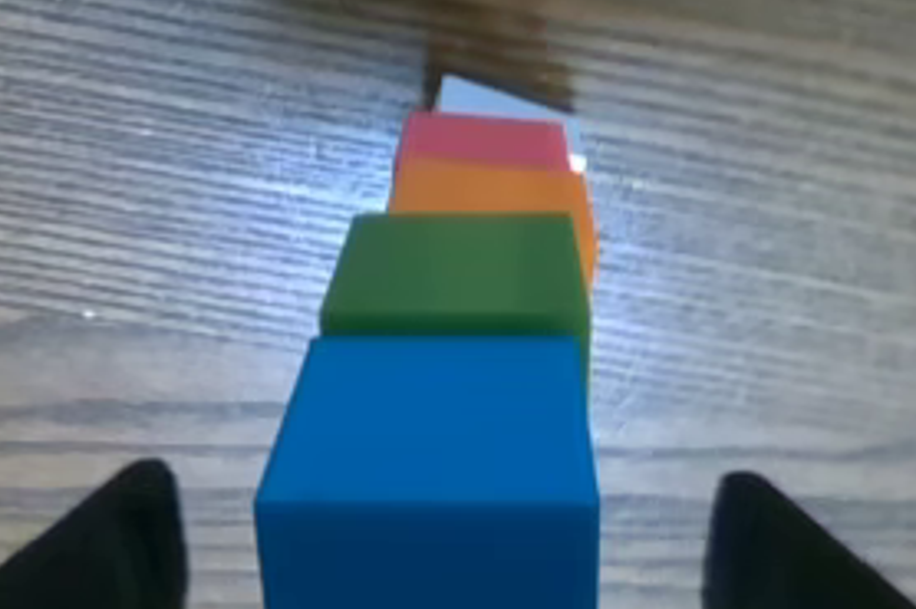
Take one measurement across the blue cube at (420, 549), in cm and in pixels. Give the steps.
Actual size: about 2.4 cm
Endpoints: (261, 549), (598, 549)
Size in the image = 598 - 261 = 337 px
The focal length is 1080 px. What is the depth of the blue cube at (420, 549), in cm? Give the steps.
Distance = focal length * actual size / size in the image = 1080 * 2.4 / 337 = 7.7 cm
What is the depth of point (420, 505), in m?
0.078
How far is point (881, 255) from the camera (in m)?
0.209
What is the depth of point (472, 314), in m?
0.099
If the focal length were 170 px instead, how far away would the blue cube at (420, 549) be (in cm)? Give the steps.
Distance = focal length * actual size / size in the image = 170 * 2.4 / 337 = 1.2 cm
